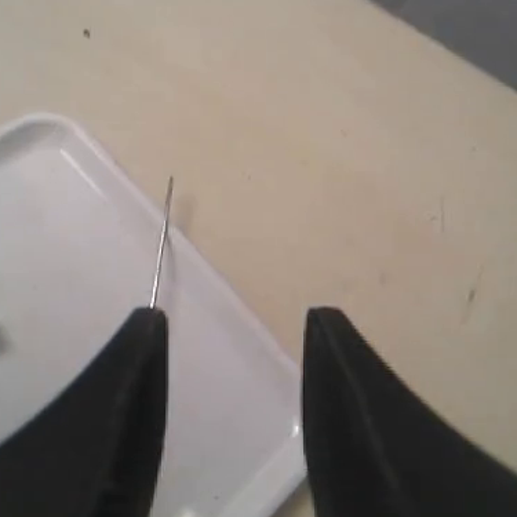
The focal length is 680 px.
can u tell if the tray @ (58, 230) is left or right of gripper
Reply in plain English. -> Horizontally, the tray @ (58, 230) is offset from the gripper to the left.
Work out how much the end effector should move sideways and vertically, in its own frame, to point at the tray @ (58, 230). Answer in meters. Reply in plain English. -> In gripper coordinates, pointing the fingers straight at the tray @ (58, 230) calls for a shift of 0.104 metres to the left and 0.097 metres down.
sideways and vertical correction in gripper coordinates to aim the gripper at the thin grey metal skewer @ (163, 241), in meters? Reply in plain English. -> To line the gripper up with the thin grey metal skewer @ (163, 241) in its own frame, it should move 0.043 metres to the left and 0.106 metres down.
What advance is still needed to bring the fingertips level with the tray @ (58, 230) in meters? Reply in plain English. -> In the gripper's forward direction, the gap from the tips to the tray @ (58, 230) measures 0.261 metres.
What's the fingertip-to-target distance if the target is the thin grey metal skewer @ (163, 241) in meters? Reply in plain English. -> The Euclidean distance from the gripper fingertips to the thin grey metal skewer @ (163, 241) is 0.289 metres.
